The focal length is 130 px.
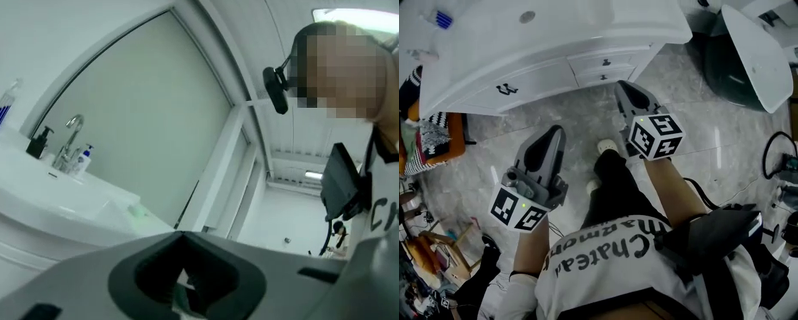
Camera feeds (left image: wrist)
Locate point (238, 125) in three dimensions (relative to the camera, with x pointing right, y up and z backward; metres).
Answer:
(0.584, 0.518, -1.910)

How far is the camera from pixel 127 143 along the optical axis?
886mm

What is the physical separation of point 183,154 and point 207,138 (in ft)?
1.485

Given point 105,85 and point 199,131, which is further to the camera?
point 199,131

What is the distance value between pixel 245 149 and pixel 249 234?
2673 millimetres

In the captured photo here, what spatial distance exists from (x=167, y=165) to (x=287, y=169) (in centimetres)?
370.6

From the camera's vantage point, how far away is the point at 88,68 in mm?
581

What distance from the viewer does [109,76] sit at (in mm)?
705

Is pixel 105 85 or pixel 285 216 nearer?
pixel 105 85

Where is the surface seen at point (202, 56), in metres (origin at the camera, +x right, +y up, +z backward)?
(0.059, 1.287, -1.398)

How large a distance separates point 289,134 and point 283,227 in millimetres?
2783

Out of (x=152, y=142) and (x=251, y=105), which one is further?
(x=251, y=105)

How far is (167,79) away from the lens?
108.0 centimetres

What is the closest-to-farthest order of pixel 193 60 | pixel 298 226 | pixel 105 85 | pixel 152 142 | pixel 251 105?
1. pixel 105 85
2. pixel 152 142
3. pixel 193 60
4. pixel 251 105
5. pixel 298 226

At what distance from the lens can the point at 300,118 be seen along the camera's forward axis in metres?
2.032

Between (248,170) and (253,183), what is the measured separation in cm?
88.0

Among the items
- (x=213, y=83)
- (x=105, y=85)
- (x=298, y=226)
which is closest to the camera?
(x=105, y=85)

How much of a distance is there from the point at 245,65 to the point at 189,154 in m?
1.394

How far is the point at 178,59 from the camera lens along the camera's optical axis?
1141 mm

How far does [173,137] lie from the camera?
4.030ft

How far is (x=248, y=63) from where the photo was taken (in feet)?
5.283

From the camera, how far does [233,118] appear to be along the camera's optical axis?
191.6cm

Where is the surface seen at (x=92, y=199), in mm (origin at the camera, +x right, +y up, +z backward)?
(-433, -155, -411)
